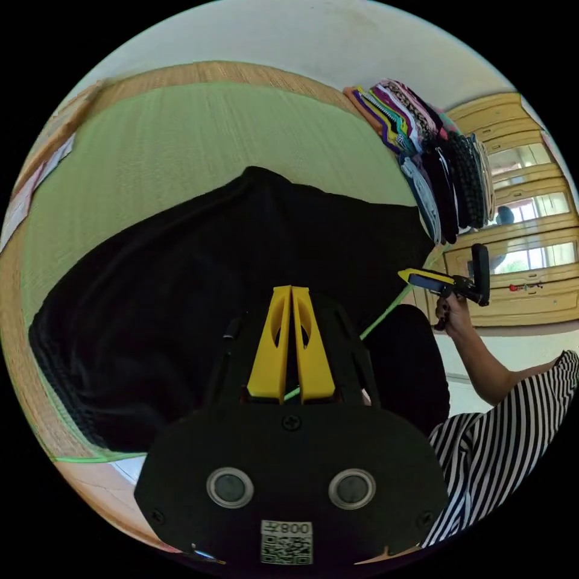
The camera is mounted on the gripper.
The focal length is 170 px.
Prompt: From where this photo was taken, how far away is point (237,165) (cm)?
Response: 29 cm

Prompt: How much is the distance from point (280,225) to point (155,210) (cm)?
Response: 23 cm

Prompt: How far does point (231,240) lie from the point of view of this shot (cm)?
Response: 26 cm

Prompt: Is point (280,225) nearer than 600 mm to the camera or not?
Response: Yes

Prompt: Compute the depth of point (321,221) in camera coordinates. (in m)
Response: 0.34 m

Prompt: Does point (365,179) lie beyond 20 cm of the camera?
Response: Yes

